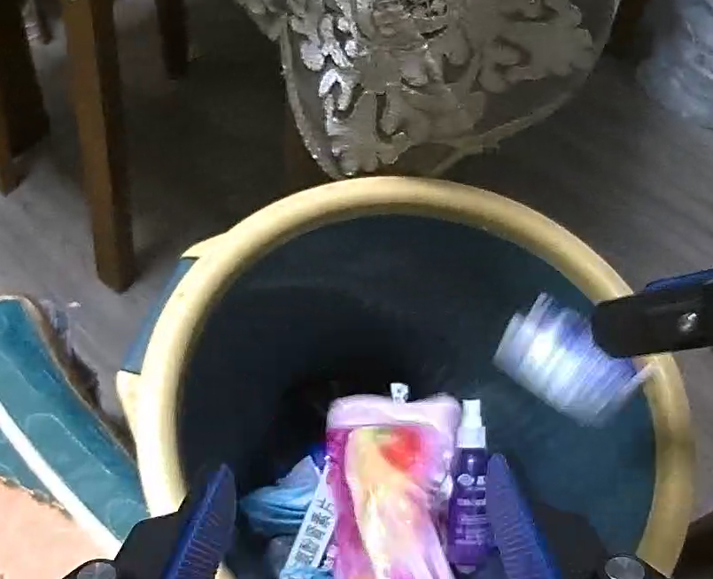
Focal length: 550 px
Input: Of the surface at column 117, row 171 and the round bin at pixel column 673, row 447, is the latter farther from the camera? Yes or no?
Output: No.
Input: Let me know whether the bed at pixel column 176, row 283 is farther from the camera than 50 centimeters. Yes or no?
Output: I can't answer that: there isn't a bed in the photo.
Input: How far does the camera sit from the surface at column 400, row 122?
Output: That's 26.5 centimeters.
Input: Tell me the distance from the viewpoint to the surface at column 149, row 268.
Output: Its depth is about 61.0 centimeters.
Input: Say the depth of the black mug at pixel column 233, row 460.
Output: I can't answer that: there isn't a black mug in the photo.
